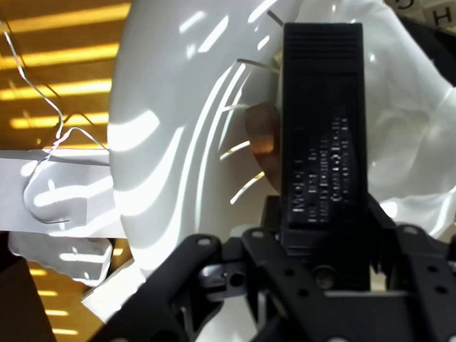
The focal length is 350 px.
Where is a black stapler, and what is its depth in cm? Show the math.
Position in the image: (322, 128)
Endpoints: (281, 157), (366, 156)
Size in the image = √((366 − 281)² + (157 − 156)²) = 85 px
Real size ≈ 3.5 cm
Distance = focal length × real size / size in the image = 350 × 3.5 / 85 = 14.4 cm
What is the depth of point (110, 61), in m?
0.298
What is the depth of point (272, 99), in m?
0.229
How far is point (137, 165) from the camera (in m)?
0.141
